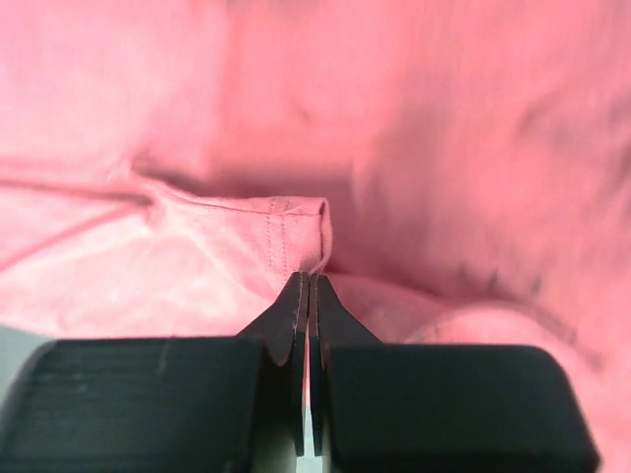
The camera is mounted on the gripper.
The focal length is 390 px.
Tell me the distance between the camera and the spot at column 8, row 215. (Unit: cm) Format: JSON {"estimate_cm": 23.2}
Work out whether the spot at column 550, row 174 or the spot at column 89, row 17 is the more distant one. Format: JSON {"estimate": "spot at column 89, row 17"}
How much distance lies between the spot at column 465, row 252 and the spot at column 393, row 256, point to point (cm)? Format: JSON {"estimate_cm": 3.1}
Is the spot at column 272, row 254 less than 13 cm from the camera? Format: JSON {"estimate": false}
